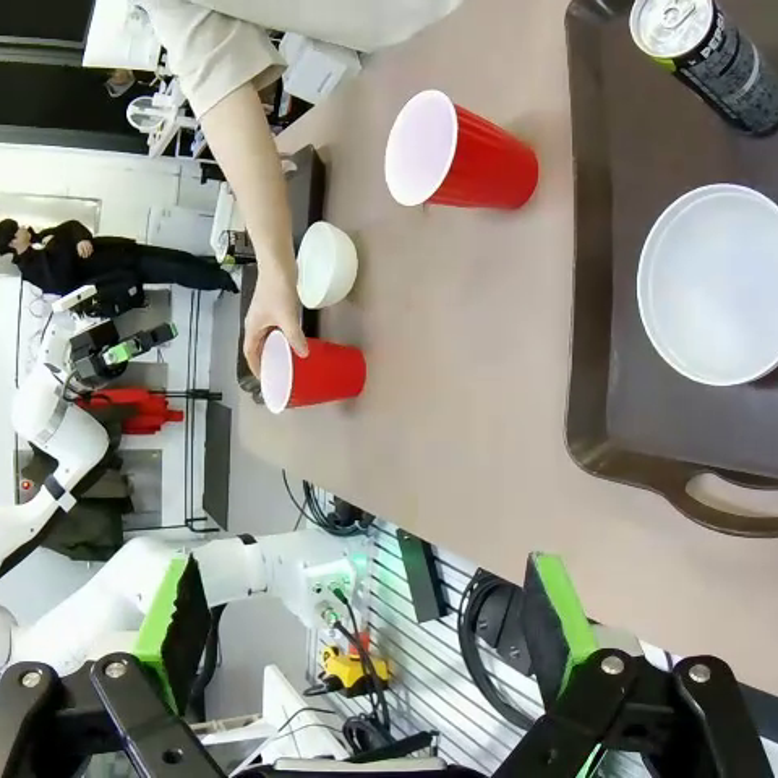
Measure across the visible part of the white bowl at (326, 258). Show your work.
Physical size ≈ 10.4 cm
Opposite edges: (327, 222), (327, 305)
Size in pixels = 305 - 222 = 83 px
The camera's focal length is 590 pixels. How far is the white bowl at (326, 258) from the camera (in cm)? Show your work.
Distance from the camera = focal length · physical size / size in pixels = 590 · 10.4 / 83 = 73.9 cm
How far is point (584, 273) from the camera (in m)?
0.402
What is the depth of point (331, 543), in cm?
102.4
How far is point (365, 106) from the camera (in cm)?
72.5
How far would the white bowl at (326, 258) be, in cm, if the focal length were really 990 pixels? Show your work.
Distance from the camera = focal length · physical size / size in pixels = 990 · 10.4 / 83 = 124.0 cm
